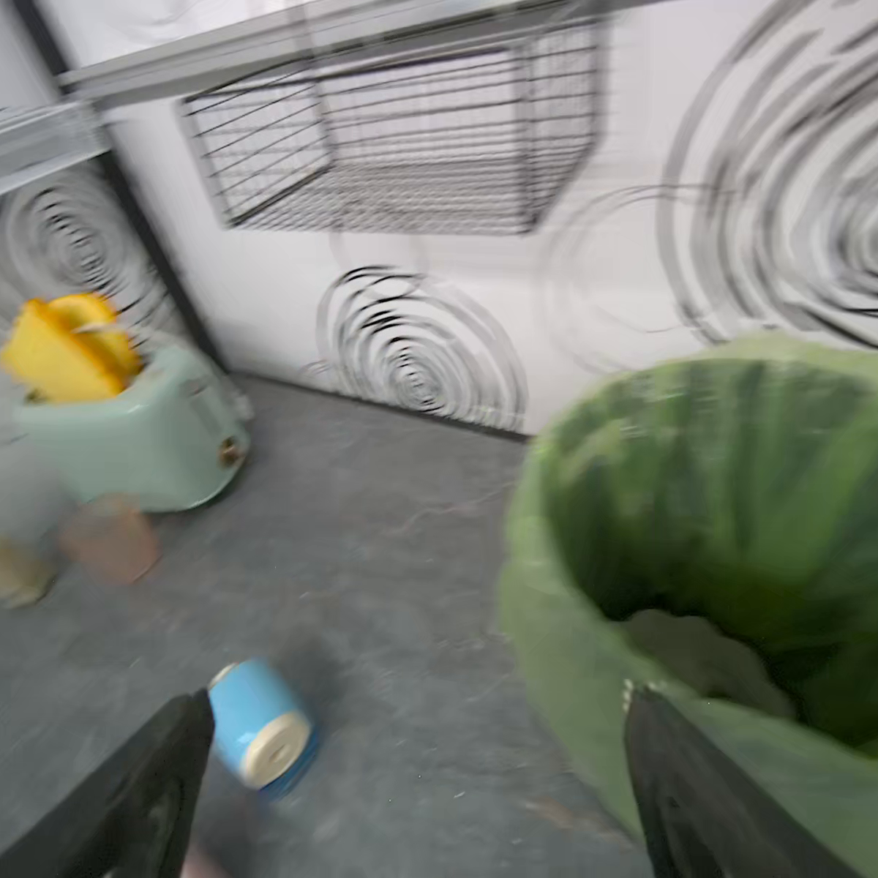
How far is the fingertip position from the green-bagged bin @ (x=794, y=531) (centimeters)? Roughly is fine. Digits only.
29
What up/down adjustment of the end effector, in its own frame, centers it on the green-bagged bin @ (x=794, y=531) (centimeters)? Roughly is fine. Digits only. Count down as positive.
8
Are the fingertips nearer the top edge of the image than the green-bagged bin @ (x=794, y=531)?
no
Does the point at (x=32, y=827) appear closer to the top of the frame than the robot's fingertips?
no
